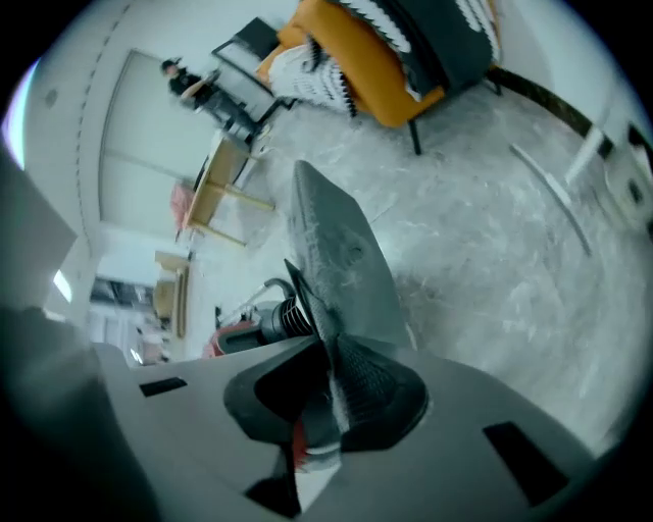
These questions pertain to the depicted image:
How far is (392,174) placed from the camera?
0.50 metres

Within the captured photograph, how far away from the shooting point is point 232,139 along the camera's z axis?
1.56 meters

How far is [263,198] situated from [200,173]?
8.091 feet

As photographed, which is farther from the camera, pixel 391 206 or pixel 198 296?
pixel 198 296

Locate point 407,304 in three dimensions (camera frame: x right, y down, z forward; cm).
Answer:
(23.1, 12.0, 40.7)

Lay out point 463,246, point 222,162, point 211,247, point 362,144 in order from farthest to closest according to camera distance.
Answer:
point 211,247
point 222,162
point 362,144
point 463,246

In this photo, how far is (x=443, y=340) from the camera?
329mm

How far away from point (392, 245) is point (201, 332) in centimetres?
250.2

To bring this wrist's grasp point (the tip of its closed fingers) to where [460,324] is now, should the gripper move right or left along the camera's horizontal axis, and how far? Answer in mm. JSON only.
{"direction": "right", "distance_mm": 354}

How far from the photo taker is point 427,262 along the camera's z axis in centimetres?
39.6

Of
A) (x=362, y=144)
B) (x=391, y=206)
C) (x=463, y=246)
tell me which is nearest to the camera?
(x=463, y=246)

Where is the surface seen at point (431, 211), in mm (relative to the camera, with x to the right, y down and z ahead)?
(316, -155, 407)

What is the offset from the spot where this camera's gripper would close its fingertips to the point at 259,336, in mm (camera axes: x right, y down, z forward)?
(-58, 19, 28)

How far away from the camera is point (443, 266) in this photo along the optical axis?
14.44 inches

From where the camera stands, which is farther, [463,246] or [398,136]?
[398,136]

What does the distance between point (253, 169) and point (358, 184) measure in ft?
4.77

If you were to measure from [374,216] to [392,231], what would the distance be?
89mm

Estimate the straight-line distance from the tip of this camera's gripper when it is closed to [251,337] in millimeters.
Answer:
74

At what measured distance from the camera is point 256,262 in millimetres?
961

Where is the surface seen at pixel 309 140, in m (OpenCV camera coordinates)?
(-0.119, -0.833, 0.888)

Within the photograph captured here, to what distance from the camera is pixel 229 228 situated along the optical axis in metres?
1.52

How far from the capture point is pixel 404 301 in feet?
1.36

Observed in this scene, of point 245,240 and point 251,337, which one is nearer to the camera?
point 251,337

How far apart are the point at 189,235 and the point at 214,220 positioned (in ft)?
4.41

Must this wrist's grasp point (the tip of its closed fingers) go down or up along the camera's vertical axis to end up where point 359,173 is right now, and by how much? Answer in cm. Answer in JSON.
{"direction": "up", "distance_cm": 42.7}

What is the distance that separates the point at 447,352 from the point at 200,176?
3.81 meters

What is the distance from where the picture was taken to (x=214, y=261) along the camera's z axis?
5.449 ft
